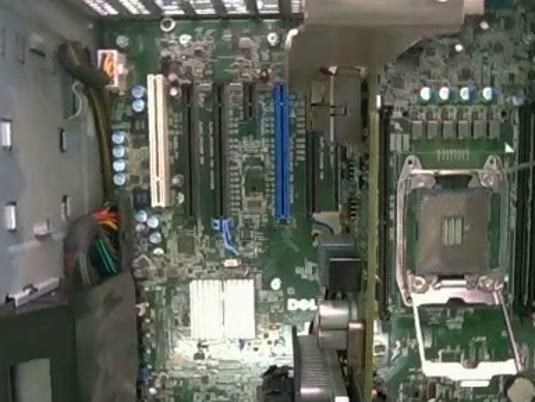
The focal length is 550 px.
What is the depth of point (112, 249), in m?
0.349
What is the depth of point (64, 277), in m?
0.309
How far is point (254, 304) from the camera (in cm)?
37.9
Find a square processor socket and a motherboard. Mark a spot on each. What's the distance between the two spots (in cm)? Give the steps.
Square processor socket: at (453, 215), depth ~ 37.3 cm
Motherboard: at (230, 173), depth ~ 37.1 cm
Difference across the image ~ 15.4 cm
Depth difference = 37.3 - 37.1 = 0.2 cm
Straight-line distance = sqrt(difference across the image**2 + depth difference**2) = sqrt(15.4**2 + 0.2**2) = 15.4 cm
